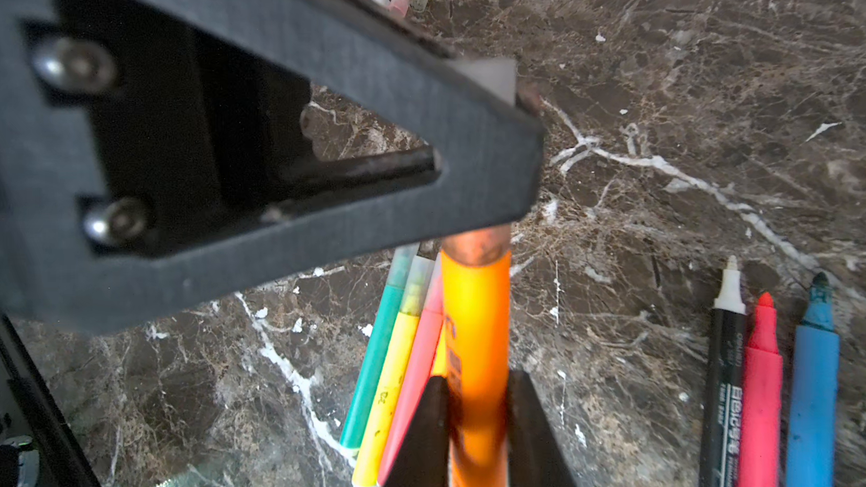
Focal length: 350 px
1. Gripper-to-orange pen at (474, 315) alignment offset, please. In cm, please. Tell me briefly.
It needs 0.1 cm left and 2.9 cm up.
